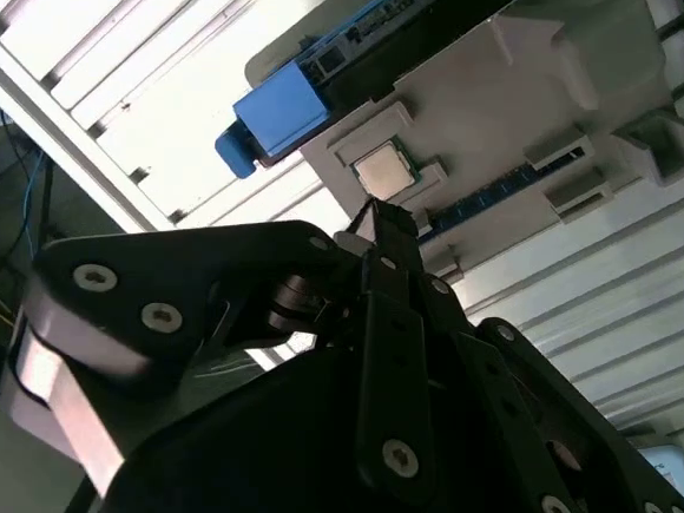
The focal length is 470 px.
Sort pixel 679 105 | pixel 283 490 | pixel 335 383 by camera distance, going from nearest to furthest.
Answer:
1. pixel 283 490
2. pixel 335 383
3. pixel 679 105

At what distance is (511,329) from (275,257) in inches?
2.68

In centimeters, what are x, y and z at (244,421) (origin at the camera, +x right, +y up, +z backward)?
(-1.5, -2.5, -7.1)

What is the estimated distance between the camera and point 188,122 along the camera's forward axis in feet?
1.055

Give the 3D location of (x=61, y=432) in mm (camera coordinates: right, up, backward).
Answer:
(-50, -31, -83)

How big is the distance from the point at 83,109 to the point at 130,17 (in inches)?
2.85

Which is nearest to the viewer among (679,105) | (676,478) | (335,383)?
(335,383)

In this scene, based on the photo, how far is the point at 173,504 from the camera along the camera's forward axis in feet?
0.185

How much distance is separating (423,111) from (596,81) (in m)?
0.149

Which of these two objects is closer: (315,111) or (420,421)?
(420,421)

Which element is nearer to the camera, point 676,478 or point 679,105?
point 679,105

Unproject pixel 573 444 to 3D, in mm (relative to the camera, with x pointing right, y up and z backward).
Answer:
(50, -41, -100)

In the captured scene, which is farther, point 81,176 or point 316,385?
point 81,176

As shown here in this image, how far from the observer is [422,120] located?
303 mm

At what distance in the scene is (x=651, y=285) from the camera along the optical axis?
364 millimetres

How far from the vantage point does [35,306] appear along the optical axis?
0.074 metres

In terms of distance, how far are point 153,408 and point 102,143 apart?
0.310 meters

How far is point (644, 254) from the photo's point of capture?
1.150ft

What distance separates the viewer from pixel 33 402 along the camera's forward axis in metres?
0.083

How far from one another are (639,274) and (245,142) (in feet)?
1.102

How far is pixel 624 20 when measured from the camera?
149mm

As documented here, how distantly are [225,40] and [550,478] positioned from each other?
0.298 m

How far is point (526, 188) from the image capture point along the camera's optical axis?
11.58 inches
